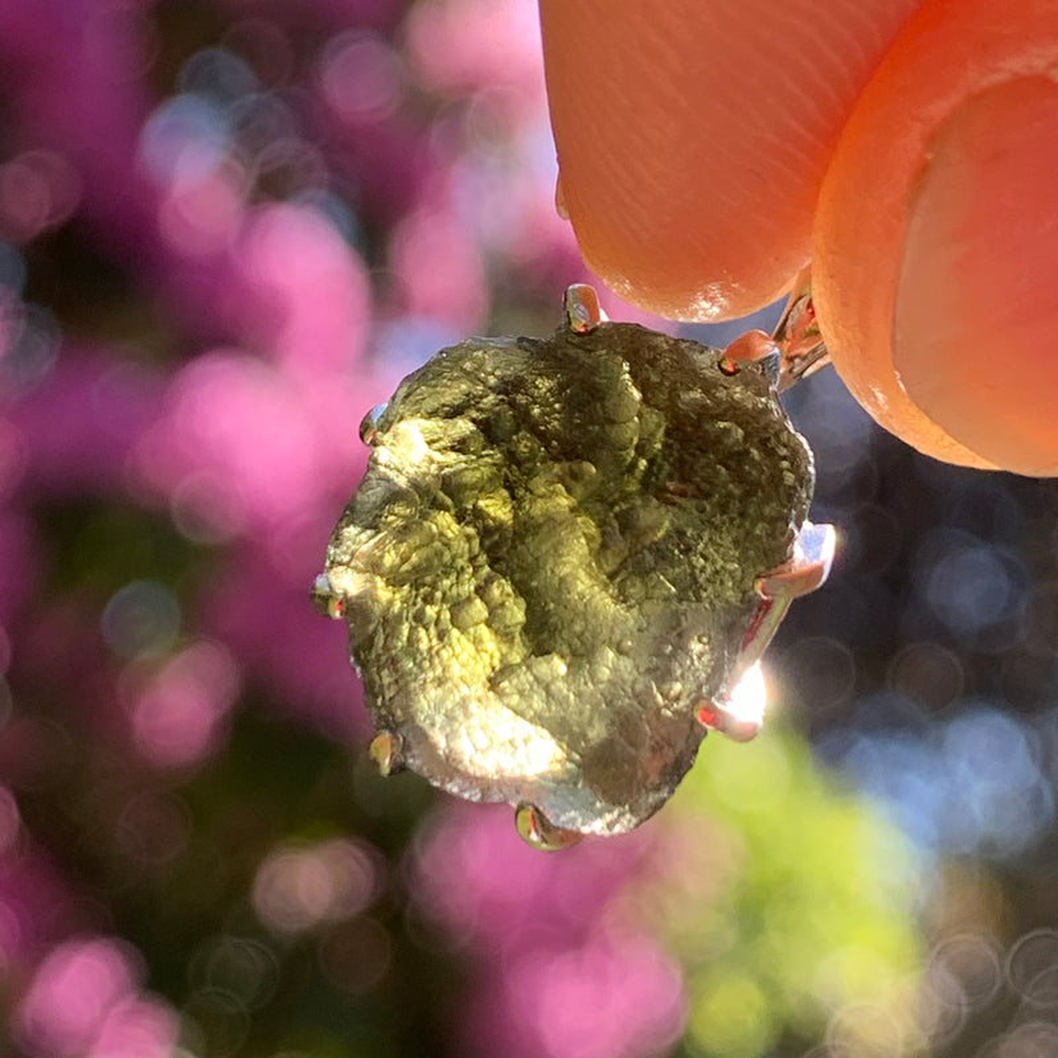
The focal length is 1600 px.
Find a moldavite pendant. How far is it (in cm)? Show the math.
Pixel: (573, 565)
Opposite edges: (450, 791), (692, 343)
Apparent size = √((692 − 450)² + (791 − 343)²) = 509 px
Actual size ≈ 1.9 cm
Distance = focal length × actual size / apparent size = 1600 × 1.9 / 509 = 6.0 cm
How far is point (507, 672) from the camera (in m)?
0.059
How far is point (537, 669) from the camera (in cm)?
6.0
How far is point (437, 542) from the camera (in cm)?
6.0
